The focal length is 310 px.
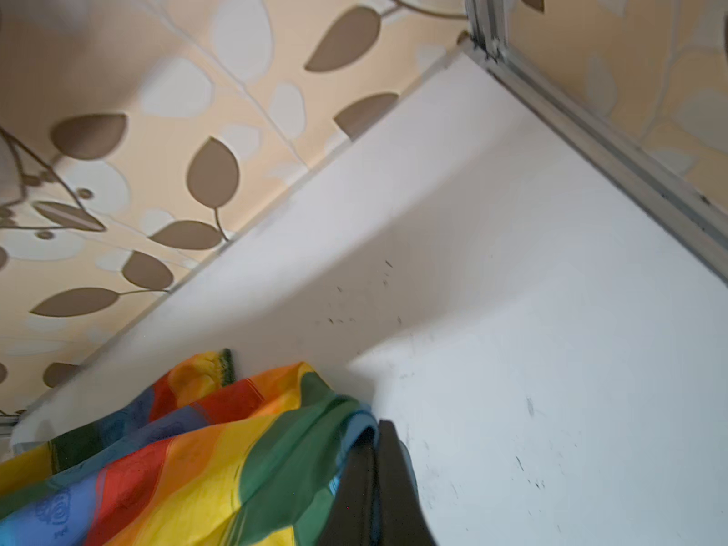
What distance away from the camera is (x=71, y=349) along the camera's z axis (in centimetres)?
62.2

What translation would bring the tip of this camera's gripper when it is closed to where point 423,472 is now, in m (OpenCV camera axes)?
(0.053, 0.124, 0.189)

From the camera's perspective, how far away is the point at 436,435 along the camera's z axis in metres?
0.288

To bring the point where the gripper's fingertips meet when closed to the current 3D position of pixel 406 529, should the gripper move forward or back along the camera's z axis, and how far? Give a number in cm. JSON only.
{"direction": "back", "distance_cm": 3.7}

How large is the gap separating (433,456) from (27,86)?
1.704 feet

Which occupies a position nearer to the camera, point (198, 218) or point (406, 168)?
point (406, 168)

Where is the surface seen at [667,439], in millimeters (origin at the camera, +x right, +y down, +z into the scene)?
(219, 113, 215)

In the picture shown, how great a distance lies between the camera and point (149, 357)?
1.748 feet

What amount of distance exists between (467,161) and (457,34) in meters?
0.206

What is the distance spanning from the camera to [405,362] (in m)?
0.322

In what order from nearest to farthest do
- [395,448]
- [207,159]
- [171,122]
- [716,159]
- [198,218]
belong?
[395,448], [716,159], [171,122], [207,159], [198,218]

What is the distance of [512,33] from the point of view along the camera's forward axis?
40.7 centimetres

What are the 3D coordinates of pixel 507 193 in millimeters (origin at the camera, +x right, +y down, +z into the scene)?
(155, -80, 321)

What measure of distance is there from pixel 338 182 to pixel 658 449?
0.417 metres

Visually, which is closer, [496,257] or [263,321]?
[496,257]

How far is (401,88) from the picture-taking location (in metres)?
0.456

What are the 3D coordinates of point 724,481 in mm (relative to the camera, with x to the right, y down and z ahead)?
(240, 130, 197)

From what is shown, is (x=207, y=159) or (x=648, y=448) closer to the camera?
(x=648, y=448)

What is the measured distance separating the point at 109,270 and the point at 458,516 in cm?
59.0

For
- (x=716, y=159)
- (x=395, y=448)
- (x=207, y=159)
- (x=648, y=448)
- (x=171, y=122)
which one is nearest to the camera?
(x=395, y=448)

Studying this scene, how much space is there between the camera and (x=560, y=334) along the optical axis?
0.263m

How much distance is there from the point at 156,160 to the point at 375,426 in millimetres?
461

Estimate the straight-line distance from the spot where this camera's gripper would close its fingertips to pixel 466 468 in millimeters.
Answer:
224

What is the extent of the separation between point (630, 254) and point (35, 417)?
3.343ft

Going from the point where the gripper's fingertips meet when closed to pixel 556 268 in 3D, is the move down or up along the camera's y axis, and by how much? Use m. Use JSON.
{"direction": "up", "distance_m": 0.052}

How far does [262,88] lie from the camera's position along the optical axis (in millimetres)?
390

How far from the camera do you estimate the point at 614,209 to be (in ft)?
0.884
